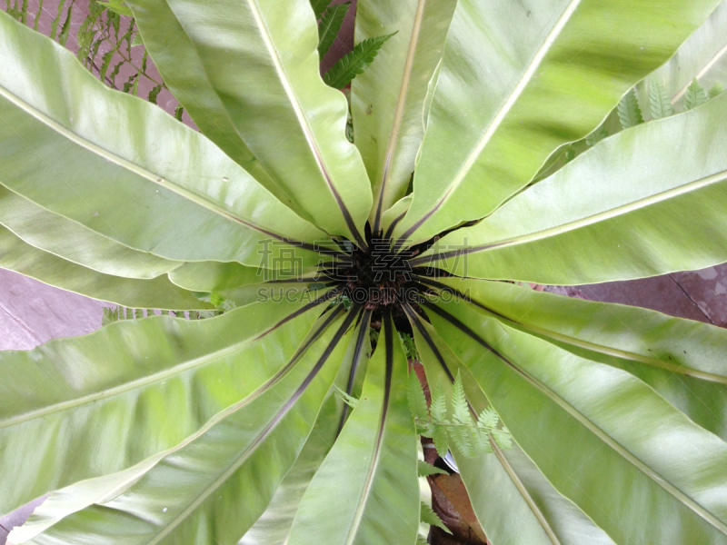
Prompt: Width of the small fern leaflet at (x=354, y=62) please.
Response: ~22 millimeters

